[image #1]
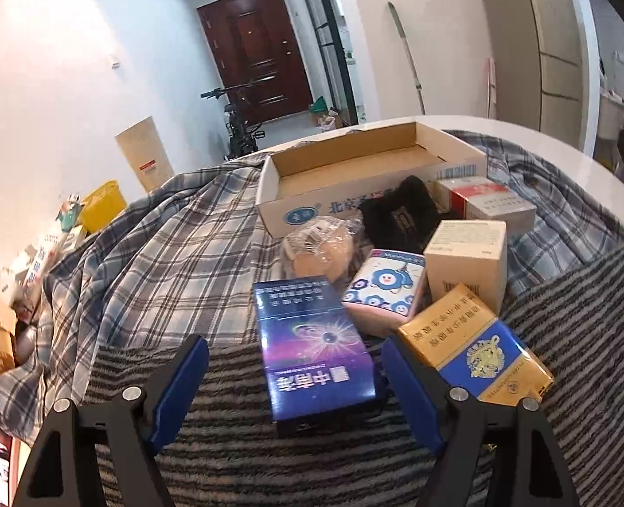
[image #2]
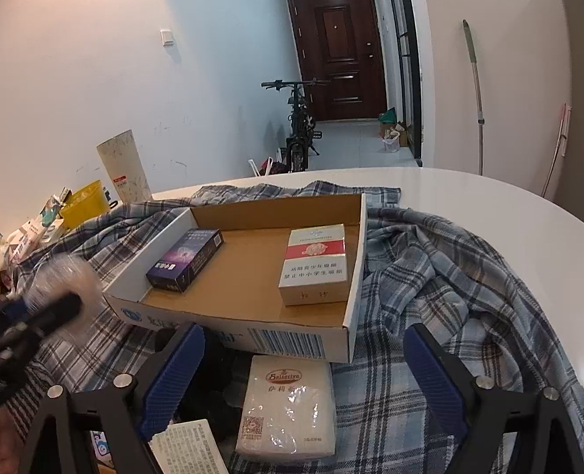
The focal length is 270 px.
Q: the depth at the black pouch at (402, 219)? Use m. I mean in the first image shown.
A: 0.217 m
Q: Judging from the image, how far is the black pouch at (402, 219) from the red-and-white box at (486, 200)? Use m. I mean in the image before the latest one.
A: 0.074 m
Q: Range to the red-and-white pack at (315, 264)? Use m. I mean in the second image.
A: 0.229 m
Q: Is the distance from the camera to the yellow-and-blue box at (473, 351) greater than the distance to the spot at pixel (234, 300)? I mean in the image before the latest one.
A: no
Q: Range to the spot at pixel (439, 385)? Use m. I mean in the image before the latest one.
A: 0.072 m
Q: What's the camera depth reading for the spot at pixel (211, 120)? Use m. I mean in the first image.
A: 2.417 m
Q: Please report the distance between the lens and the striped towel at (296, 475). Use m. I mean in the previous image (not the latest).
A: 0.095 m
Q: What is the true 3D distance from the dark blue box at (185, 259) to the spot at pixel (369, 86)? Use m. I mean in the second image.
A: 4.040 m
